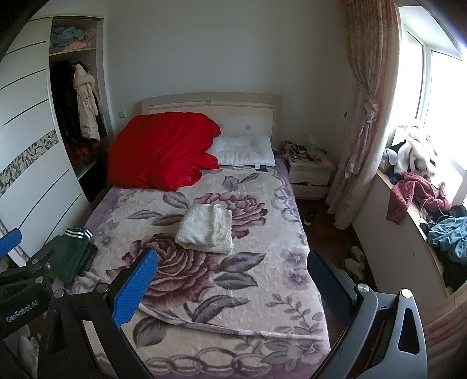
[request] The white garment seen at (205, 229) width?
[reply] Around 26.3cm, I'd say.
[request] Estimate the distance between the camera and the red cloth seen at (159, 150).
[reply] It's roughly 127.9cm from the lens.
